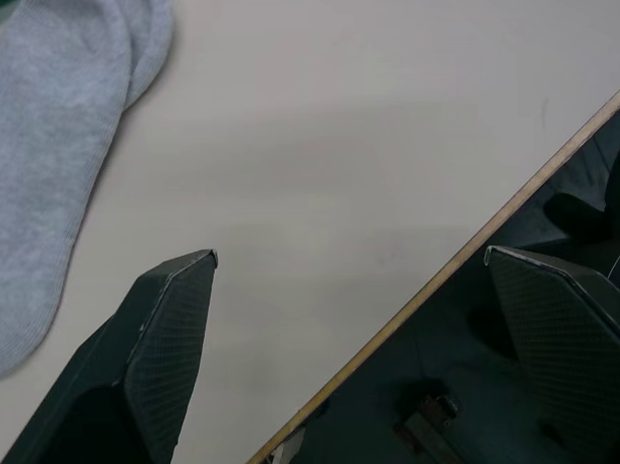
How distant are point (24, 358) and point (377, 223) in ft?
0.542

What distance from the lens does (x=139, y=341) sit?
61 millimetres

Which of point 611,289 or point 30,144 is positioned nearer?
point 611,289

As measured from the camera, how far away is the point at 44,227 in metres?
0.184

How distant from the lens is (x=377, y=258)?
0.146 m

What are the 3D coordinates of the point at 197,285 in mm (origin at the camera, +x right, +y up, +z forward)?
(-25, -12, 87)

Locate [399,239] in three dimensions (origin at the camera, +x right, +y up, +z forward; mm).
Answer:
(33, -3, 147)

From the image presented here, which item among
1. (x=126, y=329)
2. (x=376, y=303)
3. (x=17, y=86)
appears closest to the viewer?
(x=126, y=329)

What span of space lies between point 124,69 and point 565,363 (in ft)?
0.659

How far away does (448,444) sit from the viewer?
0.731 m

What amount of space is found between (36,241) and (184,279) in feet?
0.485

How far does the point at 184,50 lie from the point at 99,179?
0.072 metres

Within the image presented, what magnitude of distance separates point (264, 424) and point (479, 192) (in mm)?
115

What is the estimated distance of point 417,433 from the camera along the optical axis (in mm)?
750

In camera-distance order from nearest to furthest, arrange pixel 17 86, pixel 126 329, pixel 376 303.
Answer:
pixel 126 329, pixel 376 303, pixel 17 86

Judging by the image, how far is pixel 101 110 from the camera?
0.184 meters

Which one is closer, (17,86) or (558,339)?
(558,339)

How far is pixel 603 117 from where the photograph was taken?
0.142m

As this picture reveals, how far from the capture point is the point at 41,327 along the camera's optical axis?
0.566ft

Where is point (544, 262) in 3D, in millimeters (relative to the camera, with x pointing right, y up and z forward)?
(49, -6, 82)

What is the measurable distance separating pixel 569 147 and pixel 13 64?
0.256 m

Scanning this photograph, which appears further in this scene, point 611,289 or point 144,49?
point 144,49

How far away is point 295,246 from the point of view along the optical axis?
15.1cm
